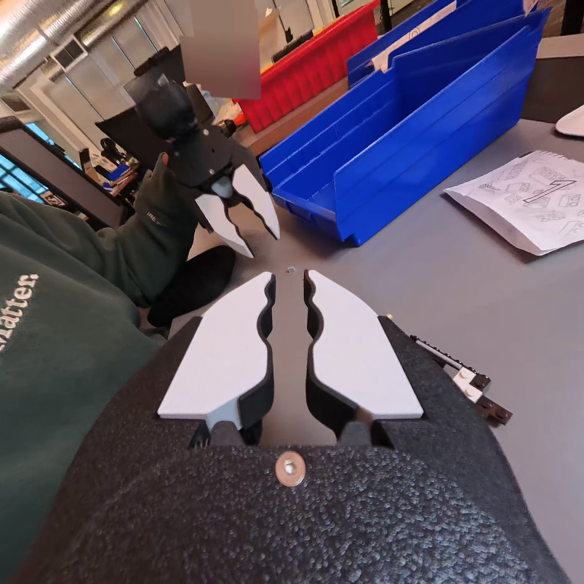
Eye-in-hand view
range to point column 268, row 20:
1.04 m.
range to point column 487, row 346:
0.18 m.
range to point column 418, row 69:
0.38 m.
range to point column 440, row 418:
0.06 m.
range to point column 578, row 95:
0.30 m.
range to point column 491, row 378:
0.17 m.
